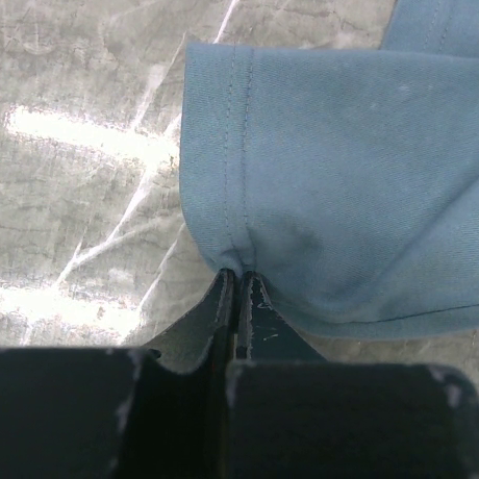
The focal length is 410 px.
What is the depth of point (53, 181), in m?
0.142
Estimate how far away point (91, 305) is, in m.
0.146
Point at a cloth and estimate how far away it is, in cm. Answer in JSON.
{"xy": [402, 186], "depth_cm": 15.3}
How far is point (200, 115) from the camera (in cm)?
14.5
